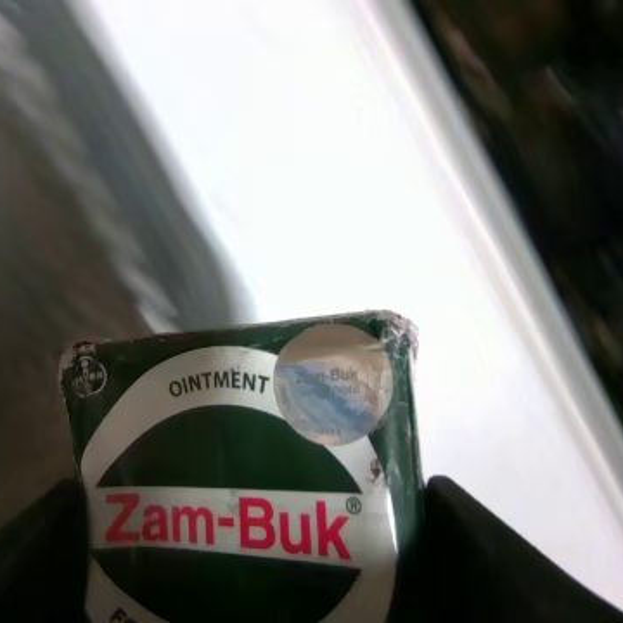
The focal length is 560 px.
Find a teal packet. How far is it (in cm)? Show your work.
Location: (244, 424)
Edges: (87, 495), (420, 461)
Apparent size = sqrt((420 - 87)^2 + (495 - 461)^2) = 335 px
True size ≈ 5.1 cm
Distance from the camera = focal length * true size / apparent size = 560 * 5.1 / 335 = 8.5 cm
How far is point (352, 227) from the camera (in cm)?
39.8
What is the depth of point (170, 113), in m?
0.346
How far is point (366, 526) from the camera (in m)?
0.077
